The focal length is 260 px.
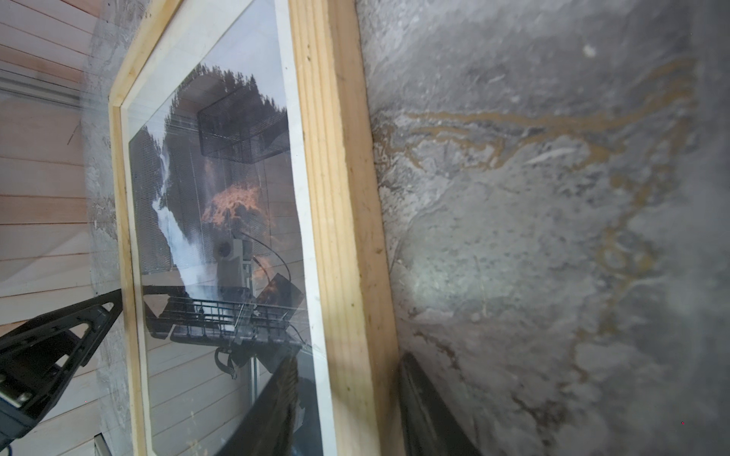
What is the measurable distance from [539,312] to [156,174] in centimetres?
28.8

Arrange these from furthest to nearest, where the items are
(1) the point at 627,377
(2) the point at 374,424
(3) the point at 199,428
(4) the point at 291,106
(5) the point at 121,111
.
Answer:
(5) the point at 121,111 > (3) the point at 199,428 > (4) the point at 291,106 > (2) the point at 374,424 > (1) the point at 627,377

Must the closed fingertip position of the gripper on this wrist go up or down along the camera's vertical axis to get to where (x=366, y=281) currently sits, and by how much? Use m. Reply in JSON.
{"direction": "up", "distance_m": 0.032}

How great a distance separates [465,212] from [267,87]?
0.114 metres

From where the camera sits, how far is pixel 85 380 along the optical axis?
1.917 ft

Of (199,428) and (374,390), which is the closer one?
(374,390)

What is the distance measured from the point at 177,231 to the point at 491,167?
9.05 inches

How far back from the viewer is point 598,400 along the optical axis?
65mm

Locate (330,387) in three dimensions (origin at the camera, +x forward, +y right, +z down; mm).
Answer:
(96, -6, 58)

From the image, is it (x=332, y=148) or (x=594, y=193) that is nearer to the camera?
(x=594, y=193)

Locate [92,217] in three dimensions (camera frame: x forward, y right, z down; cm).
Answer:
(50.6, -50.5, -1.1)

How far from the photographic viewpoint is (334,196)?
0.301 ft

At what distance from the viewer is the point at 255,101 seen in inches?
5.52

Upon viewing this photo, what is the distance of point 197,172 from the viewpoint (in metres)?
0.186

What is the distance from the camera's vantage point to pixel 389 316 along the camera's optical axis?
0.096 m

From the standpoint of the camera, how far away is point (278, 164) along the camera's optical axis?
0.131 meters

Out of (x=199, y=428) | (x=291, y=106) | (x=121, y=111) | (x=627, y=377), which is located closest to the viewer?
(x=627, y=377)

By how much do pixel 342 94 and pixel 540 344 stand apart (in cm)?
9.6

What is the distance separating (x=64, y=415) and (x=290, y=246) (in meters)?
0.825

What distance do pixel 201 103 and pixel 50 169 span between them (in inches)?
26.82

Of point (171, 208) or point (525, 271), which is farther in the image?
point (171, 208)

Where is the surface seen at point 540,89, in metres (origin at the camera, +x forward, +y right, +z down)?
(0.070, 0.053, -0.035)

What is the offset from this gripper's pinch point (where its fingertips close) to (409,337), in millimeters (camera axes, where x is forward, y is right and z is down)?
(2, 24, -10)

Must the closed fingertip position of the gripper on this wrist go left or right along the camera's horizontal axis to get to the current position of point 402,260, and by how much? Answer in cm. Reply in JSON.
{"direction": "right", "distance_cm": 2.2}

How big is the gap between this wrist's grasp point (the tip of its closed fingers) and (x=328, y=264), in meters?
0.037

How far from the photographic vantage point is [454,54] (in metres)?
0.083

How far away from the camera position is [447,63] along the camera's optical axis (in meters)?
0.084
